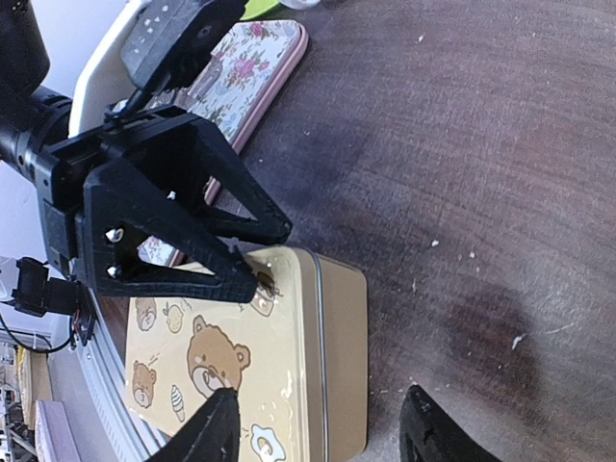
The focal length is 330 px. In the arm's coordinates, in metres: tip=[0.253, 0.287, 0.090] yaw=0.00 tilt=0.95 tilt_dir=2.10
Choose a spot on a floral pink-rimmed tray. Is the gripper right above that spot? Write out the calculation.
Floral pink-rimmed tray: at (255, 58)
Spot straight below the gripper: (409, 377)
Offset right in the image ≈ -0.117 m
Offset up in the image ≈ 0.298 m
Image right, in the arm's axes = (cos(yaw), sin(yaw)) = (cos(0.00), sin(0.00)) = (1.000, 0.000)
Image up, in the arm's axes = (-sin(yaw), cos(yaw)) = (0.000, 1.000)
Move = offset right * image right + offset up * image up = -0.117 * (1.000, 0.000) + 0.298 * (0.000, 1.000) = (-0.117, 0.298) m
New position = tip + move = (0.253, 0.287) + (-0.117, 0.298) = (0.136, 0.585) m
Distance to move = sqrt((-0.117)^2 + 0.298^2) = 0.320 m
Lined up (within 0.02 m)? 0.320 >= 0.02, so no
